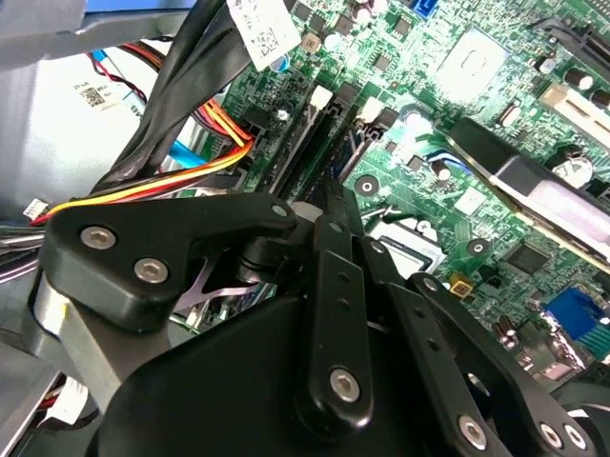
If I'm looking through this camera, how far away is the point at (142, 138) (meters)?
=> 0.125
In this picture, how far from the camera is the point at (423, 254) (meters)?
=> 0.207
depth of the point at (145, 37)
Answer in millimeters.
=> 106
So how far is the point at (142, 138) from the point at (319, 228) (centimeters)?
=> 6.6
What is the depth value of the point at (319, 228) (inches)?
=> 4.7
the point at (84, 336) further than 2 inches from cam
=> yes
